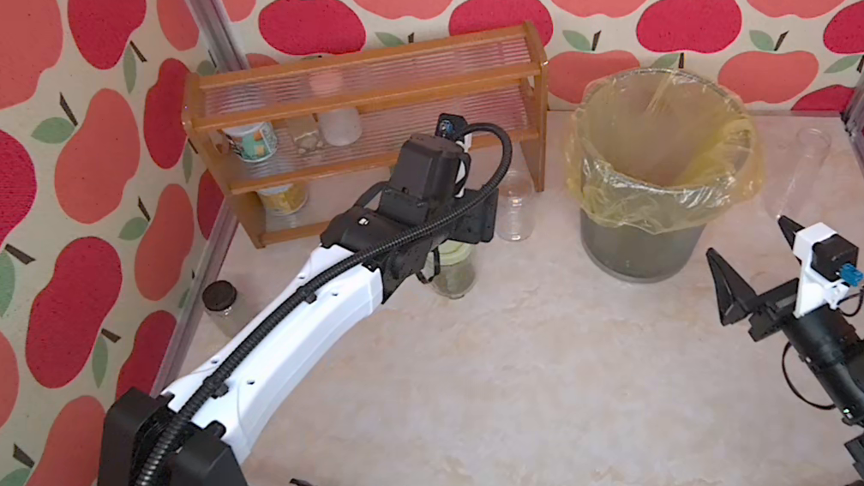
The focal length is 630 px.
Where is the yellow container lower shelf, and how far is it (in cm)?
(287, 198), 103.4 cm
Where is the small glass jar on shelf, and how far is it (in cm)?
(311, 147), 96.4 cm
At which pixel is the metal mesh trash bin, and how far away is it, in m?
(619, 250), 0.973 m
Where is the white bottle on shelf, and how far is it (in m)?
(340, 126), 0.971 m
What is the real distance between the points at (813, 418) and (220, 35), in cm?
111.8
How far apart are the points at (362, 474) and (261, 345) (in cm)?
44.0
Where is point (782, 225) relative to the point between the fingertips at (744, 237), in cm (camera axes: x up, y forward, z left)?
1.2, 0.8, -4.5
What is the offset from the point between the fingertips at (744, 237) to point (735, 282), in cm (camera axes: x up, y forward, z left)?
-3.9, -6.5, 3.2
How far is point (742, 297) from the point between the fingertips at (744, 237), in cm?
10.0
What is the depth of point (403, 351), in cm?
93.2
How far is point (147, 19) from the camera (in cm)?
92.5
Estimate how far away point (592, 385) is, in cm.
89.7
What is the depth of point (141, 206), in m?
0.903
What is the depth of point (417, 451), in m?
0.835
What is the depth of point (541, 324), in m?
0.955
